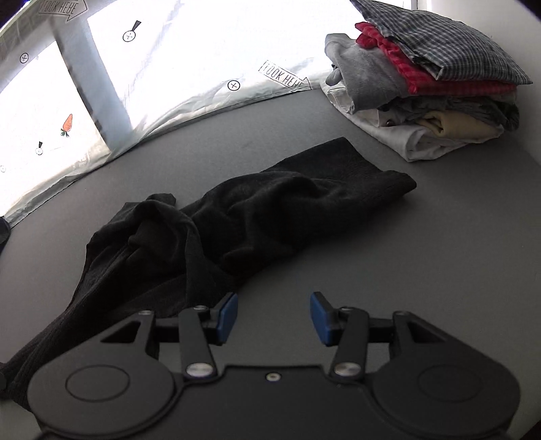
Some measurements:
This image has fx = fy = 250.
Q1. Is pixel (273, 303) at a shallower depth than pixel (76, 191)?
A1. Yes

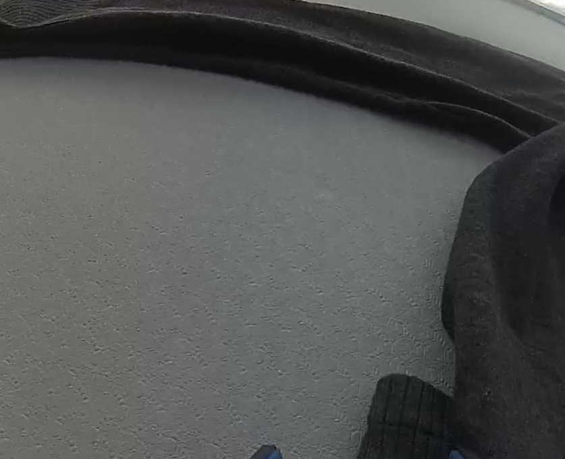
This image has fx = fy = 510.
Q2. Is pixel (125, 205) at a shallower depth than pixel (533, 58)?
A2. Yes

